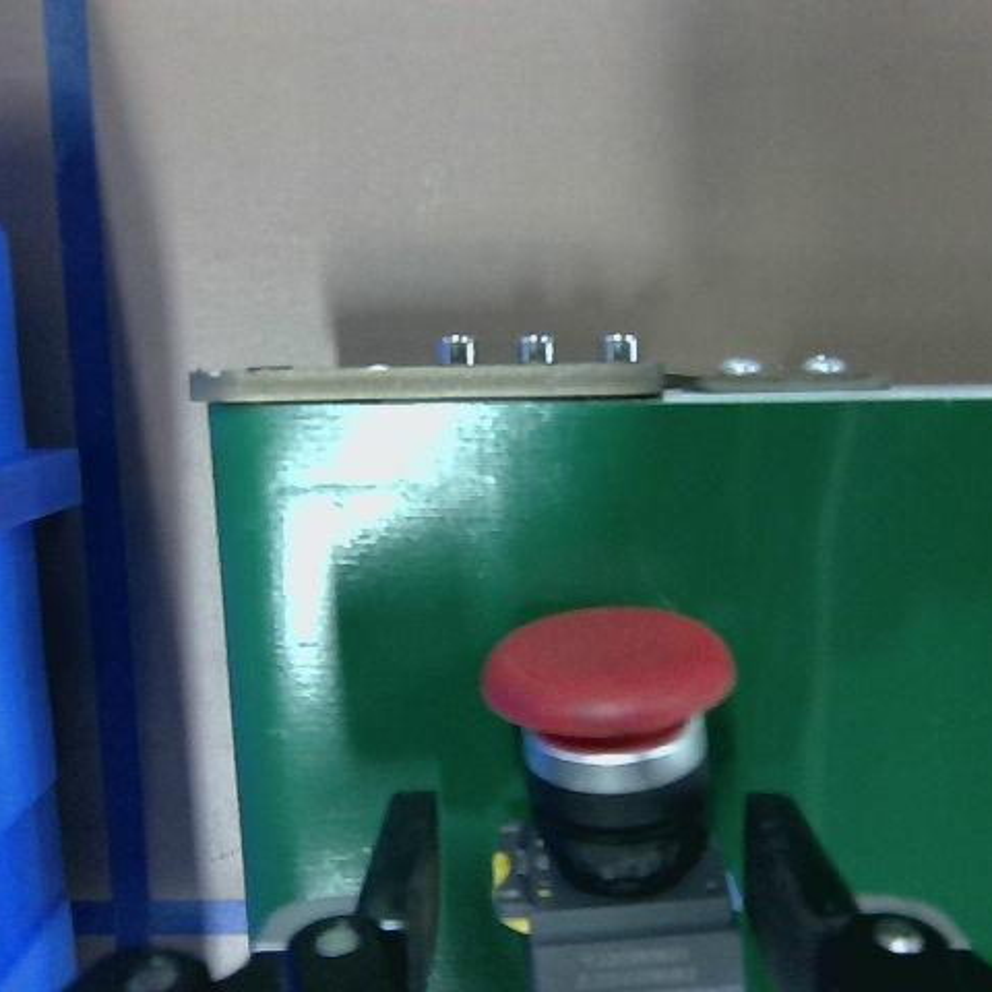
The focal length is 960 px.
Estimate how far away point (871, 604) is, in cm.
17.0
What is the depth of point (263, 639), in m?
0.169
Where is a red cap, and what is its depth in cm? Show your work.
Pixel: (610, 672)
Edges: (482, 687), (733, 661)
Span in pixels = √((733 − 482)² + (687 − 661)²) = 252 px
True span ≈ 4.3 cm
Distance from the camera = focal length × true span ÷ span in pixels = 960 × 4.3 ÷ 252 = 16.4 cm
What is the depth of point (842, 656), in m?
0.171
